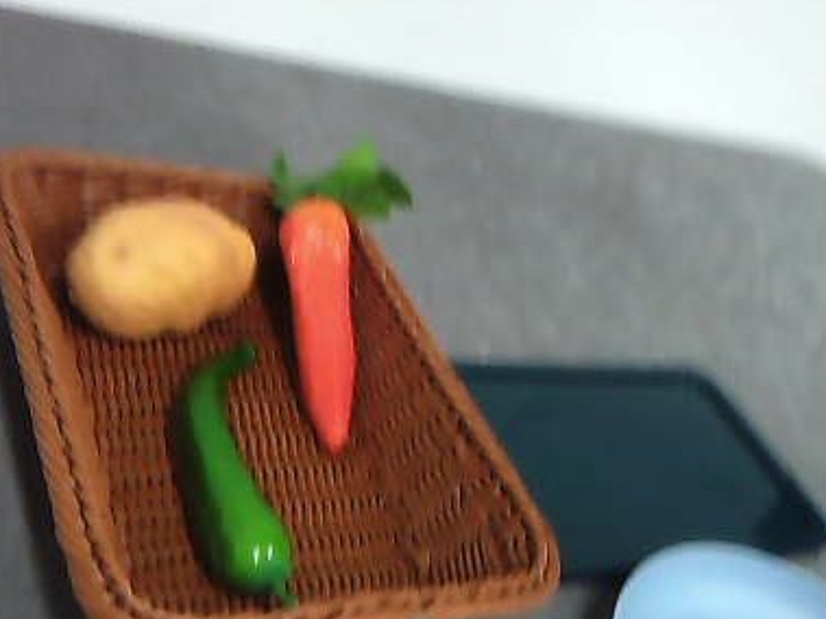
If the image were flipped top to bottom before planning, on which side, left or right, would the brown wicker basket seen at (70, 478) appear?
A: left B: right
A
In the camera image, which one lacks the other on its right side: the orange-red carrot seen at (319, 312) or the tan potato seen at (158, 266)?
A: the orange-red carrot B: the tan potato
A
